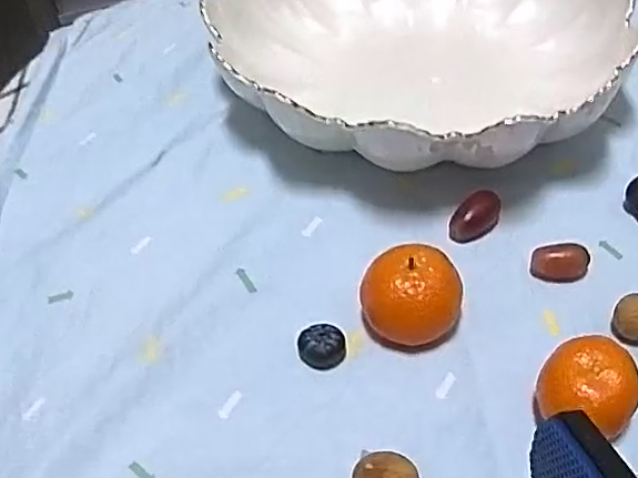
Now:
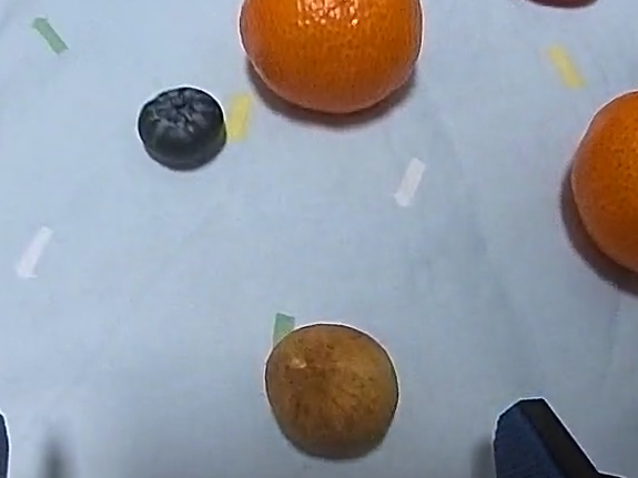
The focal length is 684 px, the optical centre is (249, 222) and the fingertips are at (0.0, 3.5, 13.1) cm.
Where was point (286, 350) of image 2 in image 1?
[364, 460]
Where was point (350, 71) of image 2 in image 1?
[417, 323]
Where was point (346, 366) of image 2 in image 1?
[393, 468]
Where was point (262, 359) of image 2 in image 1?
[352, 469]
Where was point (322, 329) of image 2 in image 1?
[384, 452]
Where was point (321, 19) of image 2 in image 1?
[402, 294]
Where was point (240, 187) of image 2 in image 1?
[352, 382]
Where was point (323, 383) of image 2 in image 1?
[380, 475]
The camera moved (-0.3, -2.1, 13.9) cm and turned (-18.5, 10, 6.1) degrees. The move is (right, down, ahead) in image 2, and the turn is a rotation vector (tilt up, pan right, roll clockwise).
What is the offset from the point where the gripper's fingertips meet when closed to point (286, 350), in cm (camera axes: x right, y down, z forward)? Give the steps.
Same point in image 1: (364, 460)
Lens distortion: too large to triangulate
Estimated depth ≈ 13.7 cm
Right of the camera = (x - centre x) · depth / focal length = (286 - 249) · 13.7 / 684 = 0.7 cm
Down from the camera = (y - centre y) · depth / focal length = (350 - 222) · 13.7 / 684 = 2.6 cm
Offset = (right, down, depth) - fingertips = (0.7, 2.6, 13.7) - (0.0, 3.5, 13.1) = (0.7, -0.9, 0.6) cm
Is that point where the fingertips would close? maybe
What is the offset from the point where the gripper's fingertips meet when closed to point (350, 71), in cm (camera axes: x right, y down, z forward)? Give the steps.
Same point in image 1: (417, 323)
Lens distortion: too large to triangulate
Estimated depth ≈ 16.0 cm
Right of the camera = (x - centre x) · depth / focal length = (350 - 249) · 16.0 / 684 = 2.4 cm
Down from the camera = (y - centre y) · depth / focal length = (71 - 222) · 16.0 / 684 = -3.5 cm
Offset = (right, down, depth) - fingertips = (2.4, -3.5, 16.0) - (0.0, 3.5, 13.1) = (2.4, -7.0, 2.9) cm
Is that point where the fingertips would close? no
